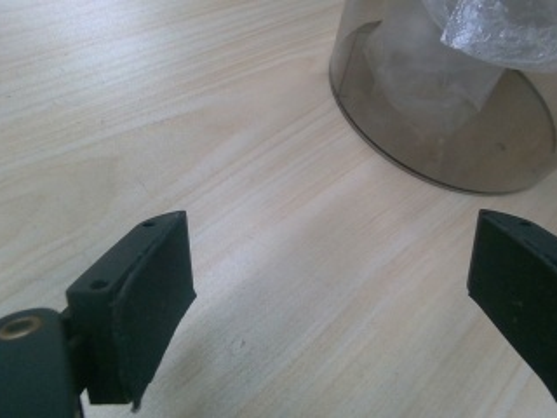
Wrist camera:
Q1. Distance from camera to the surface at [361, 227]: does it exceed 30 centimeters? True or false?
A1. False.

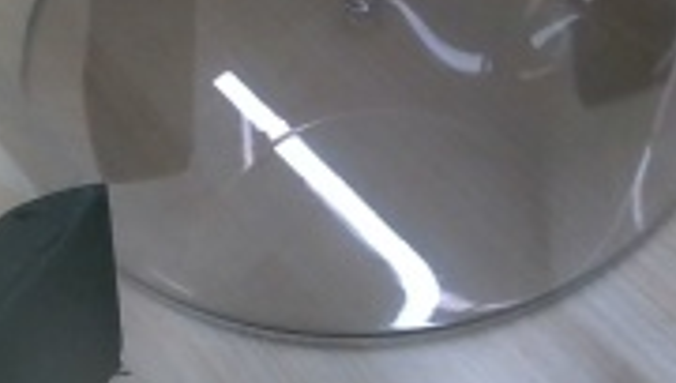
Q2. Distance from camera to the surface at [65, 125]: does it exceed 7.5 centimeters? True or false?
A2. True.

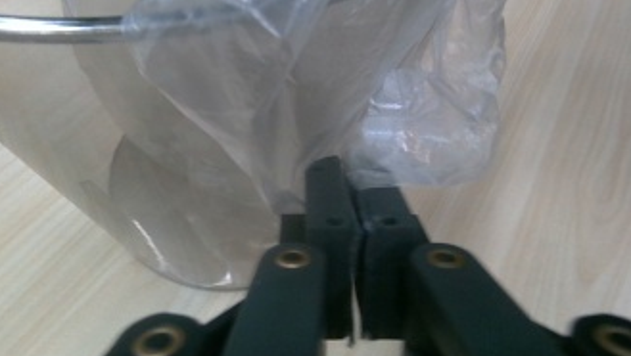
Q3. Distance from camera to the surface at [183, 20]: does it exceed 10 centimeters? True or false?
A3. False.

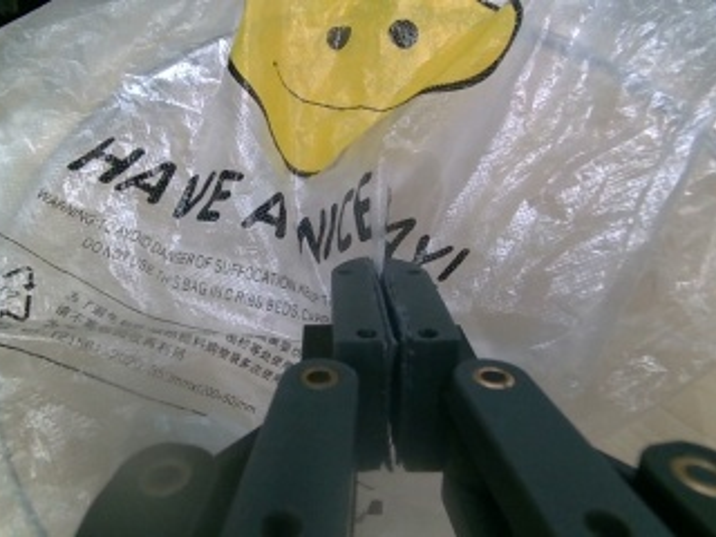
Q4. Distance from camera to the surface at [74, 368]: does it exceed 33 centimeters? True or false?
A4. False.

